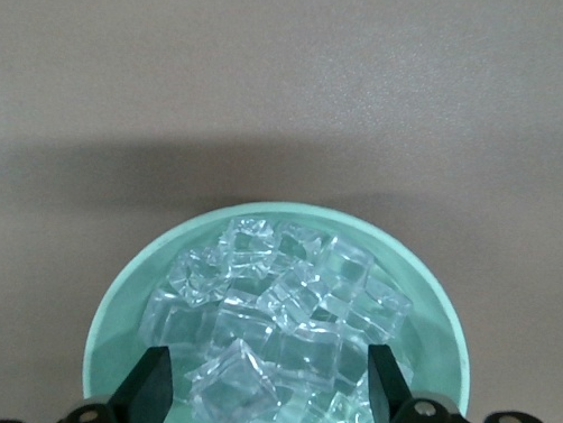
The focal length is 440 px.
To line up with the gripper, the bowl @ 116,314 should be shifted sideways, as seen in the image, to the right.
direction to move the ice @ 273,342 to reach the bowl @ 116,314, left or right: left
